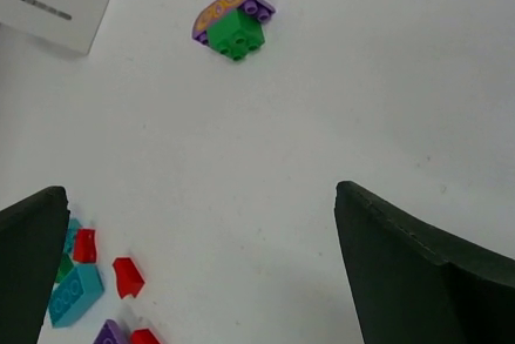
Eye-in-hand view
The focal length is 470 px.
Operator: In a NumPy image array indexed as img[row, col] with row 0 at the top, is the row index of the green brick near 236,35 smaller than that of the small teal brick near 80,289?
Robot: Yes.
Operator: With a horizontal ruler's zero at the left edge of the photo, which has the smaller reading, the small teal brick near 80,289 or the green brick near 236,35?
Robot: The small teal brick.
Operator: Moving the small teal brick near 80,289 away from the photo's centre by pushing: which side is the pusher on, left or right?
Robot: Right.
